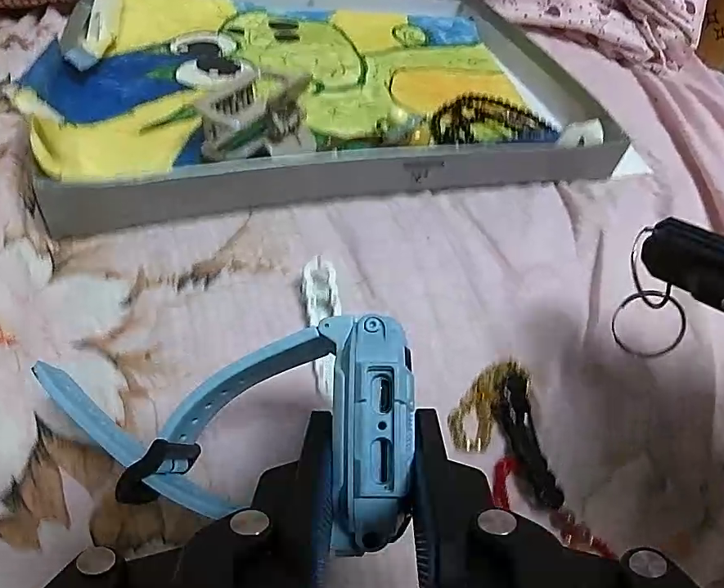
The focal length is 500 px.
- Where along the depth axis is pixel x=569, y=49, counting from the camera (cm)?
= 45.4
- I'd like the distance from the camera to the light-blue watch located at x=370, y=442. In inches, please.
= 3.8
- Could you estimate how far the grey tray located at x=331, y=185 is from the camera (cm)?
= 23.1
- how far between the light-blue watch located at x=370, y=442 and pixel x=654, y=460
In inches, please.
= 6.1
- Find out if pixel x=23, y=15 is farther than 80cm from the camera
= no
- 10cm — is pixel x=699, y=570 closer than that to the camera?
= no
